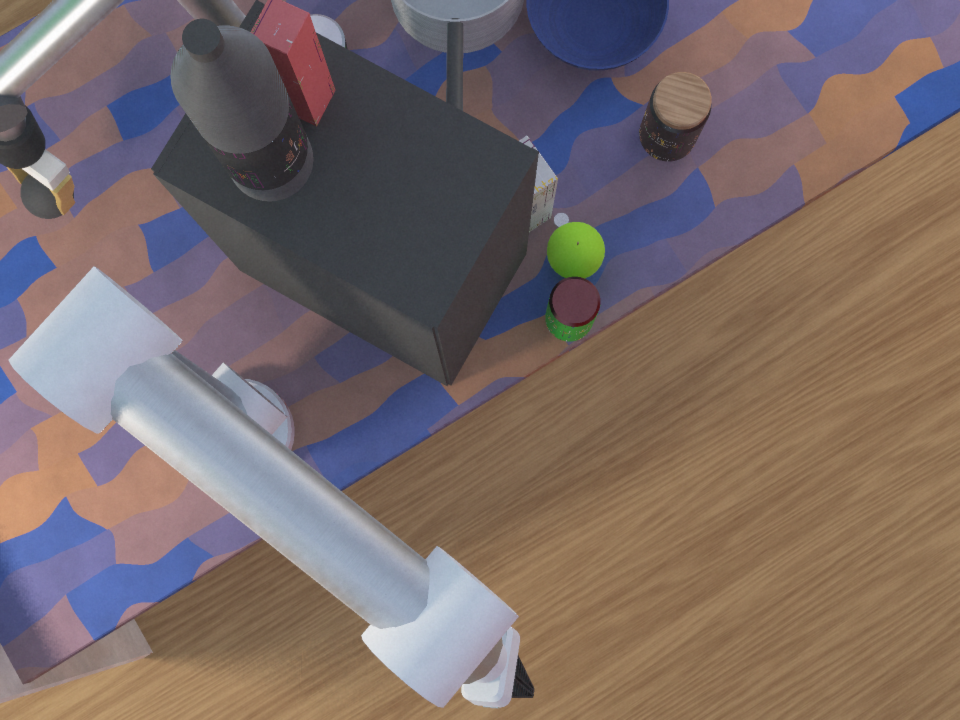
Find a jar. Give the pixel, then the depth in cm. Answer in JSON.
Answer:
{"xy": [675, 116], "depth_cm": 159.8}

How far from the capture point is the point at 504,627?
1221 millimetres

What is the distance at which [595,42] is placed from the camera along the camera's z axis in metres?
1.760

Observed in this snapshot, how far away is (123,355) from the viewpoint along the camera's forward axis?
1135 mm

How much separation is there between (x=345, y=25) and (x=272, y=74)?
2.515 feet

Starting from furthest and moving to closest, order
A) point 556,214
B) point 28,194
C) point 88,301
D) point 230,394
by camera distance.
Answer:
point 556,214 > point 28,194 > point 230,394 > point 88,301

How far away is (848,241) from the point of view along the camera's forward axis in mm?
2353

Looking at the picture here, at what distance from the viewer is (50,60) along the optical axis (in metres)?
1.299

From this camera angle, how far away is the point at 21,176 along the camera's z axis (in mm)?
1605

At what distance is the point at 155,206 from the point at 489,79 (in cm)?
50.3

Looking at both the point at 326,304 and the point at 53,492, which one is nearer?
the point at 326,304

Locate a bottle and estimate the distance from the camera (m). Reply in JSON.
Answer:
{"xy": [242, 109], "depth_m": 1.032}

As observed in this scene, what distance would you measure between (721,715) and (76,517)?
1.202 metres

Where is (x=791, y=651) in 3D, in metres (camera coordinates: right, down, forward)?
(0.563, 0.527, 2.240)

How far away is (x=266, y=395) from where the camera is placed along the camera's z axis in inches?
65.23

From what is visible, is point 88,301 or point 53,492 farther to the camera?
point 53,492

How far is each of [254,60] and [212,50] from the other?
61mm

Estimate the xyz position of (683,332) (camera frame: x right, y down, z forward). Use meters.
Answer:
(0.383, -0.052, 2.329)

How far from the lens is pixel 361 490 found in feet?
7.512
